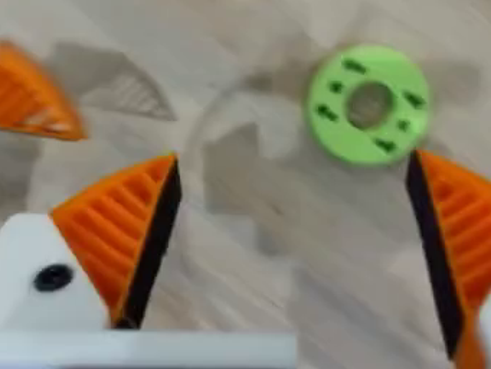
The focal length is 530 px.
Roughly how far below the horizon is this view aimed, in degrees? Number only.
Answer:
79
